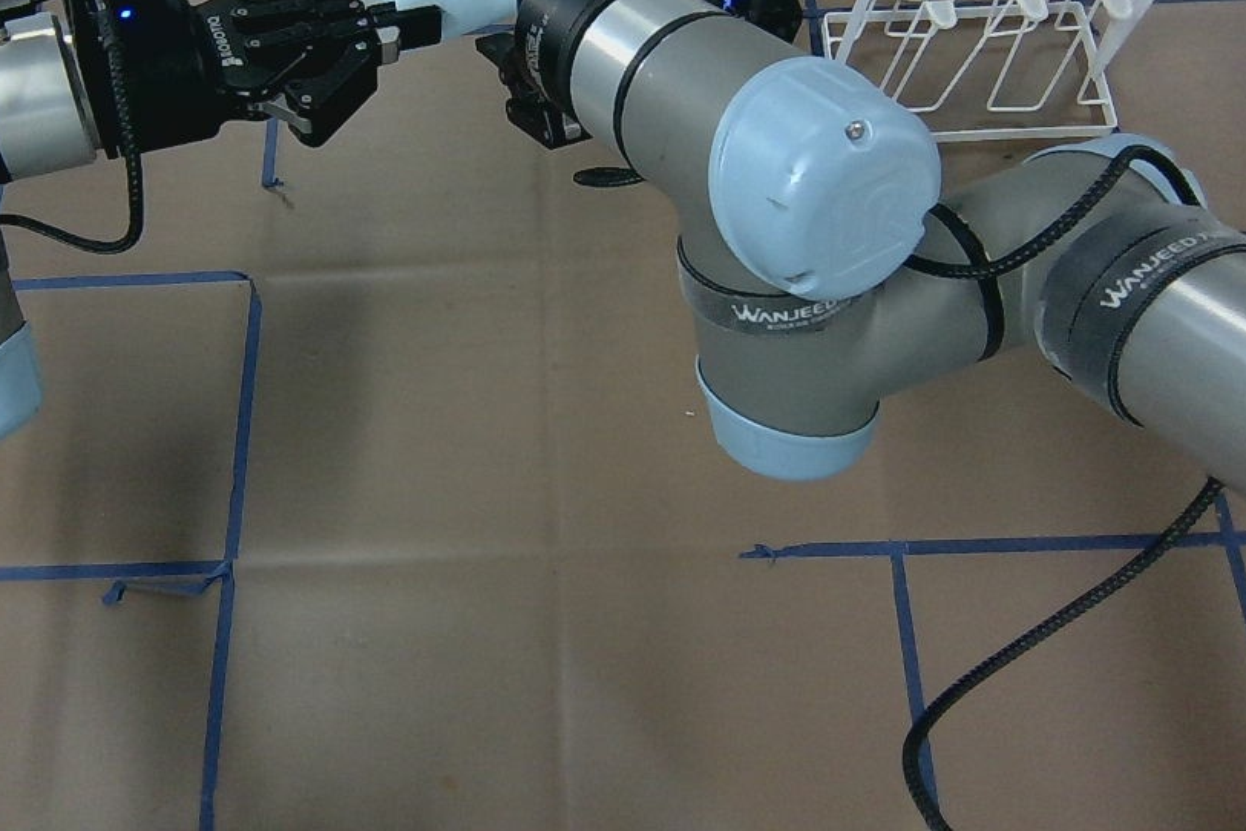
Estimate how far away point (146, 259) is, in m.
0.908
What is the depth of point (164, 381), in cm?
86.5
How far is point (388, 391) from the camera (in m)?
0.845
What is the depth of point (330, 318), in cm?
87.3
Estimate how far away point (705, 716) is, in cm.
73.6
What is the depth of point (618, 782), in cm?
71.9
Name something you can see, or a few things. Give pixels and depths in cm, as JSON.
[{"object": "white wire cup rack", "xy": [1024, 36], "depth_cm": 94.7}]
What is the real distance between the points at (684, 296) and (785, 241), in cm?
51.3
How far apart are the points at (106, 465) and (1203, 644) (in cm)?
80.8
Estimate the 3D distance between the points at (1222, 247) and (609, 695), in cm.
50.6
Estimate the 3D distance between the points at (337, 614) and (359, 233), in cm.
30.8
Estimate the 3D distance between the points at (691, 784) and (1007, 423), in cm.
35.4
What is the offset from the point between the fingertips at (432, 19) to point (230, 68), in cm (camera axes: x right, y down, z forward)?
-9.5, 3.7, -5.4
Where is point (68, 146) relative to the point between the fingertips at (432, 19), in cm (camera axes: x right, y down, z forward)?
-16.5, 7.9, -7.8
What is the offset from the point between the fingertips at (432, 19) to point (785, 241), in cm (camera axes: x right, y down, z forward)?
13.7, 12.9, -22.7
